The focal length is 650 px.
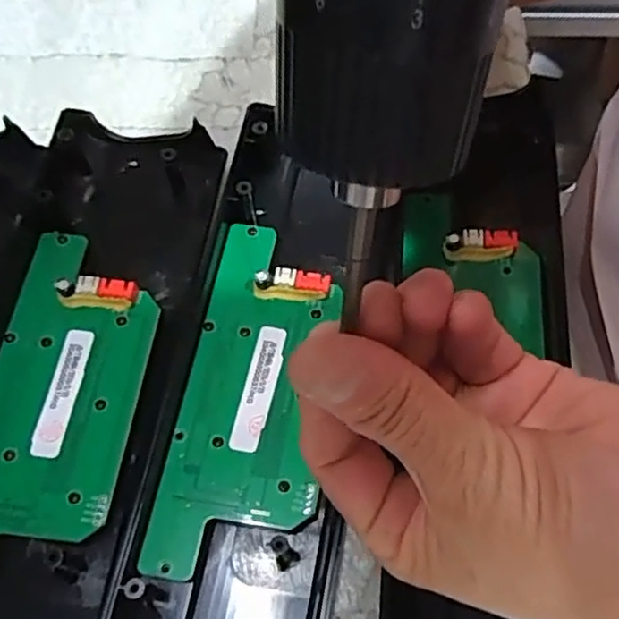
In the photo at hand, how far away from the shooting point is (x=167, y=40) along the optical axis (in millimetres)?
337

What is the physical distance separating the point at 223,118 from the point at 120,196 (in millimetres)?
62

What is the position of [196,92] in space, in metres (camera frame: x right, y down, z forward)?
(-0.051, -0.098, 0.323)

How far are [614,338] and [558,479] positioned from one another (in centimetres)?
13.6

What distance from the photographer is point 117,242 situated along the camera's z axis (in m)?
0.28

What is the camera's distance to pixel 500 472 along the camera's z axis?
0.13 meters

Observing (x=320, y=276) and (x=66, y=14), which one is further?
(x=66, y=14)

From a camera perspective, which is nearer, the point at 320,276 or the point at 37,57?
the point at 320,276

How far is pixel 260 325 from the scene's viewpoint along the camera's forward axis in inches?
9.89

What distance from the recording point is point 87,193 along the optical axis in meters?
0.29

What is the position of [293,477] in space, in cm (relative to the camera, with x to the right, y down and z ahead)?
(-0.5, 6.0, 22.3)

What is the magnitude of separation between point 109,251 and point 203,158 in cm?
5.9

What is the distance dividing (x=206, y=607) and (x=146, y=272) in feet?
0.43

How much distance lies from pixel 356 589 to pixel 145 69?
0.833ft

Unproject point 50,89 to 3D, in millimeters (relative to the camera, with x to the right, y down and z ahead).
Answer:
(-117, -98, 323)

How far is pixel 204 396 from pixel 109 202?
0.10m

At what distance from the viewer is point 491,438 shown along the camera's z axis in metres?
0.14

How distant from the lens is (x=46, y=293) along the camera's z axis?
0.858 ft

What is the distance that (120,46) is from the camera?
1.094 ft

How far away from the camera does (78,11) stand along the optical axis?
1.139ft
